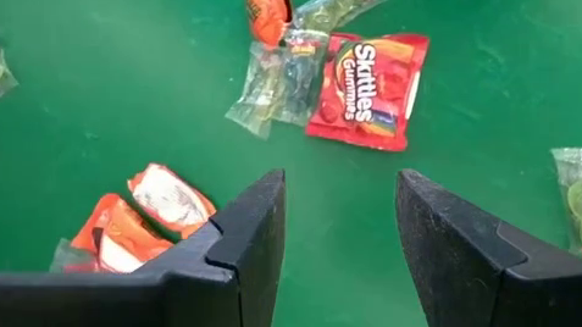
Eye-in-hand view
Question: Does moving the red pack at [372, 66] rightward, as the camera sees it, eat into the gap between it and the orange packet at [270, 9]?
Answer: no

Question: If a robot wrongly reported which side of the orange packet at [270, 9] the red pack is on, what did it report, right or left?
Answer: left

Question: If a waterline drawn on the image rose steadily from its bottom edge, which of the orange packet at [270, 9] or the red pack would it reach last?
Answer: the orange packet

